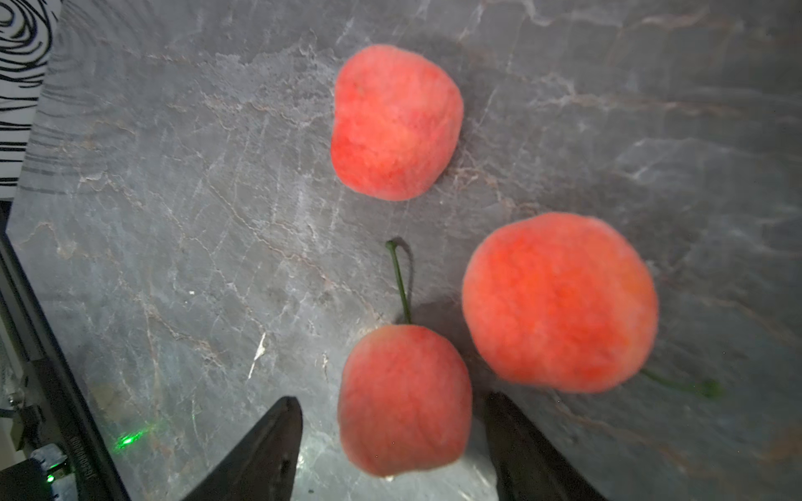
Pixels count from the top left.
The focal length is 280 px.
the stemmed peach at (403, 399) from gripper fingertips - 0.027 meters
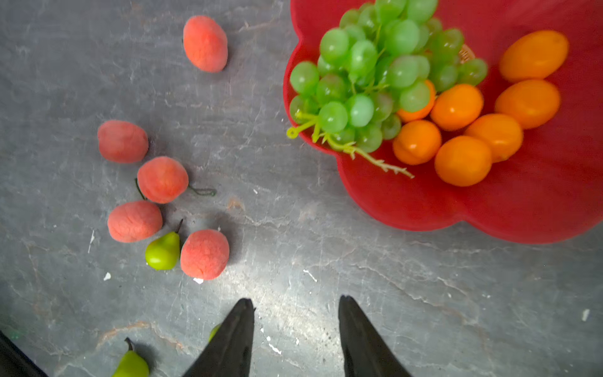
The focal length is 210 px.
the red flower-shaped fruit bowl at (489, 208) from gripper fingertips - 0.141 meters
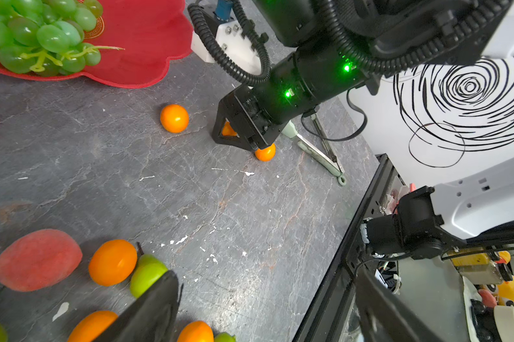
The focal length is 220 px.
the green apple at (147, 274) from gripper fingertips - 0.144 meters
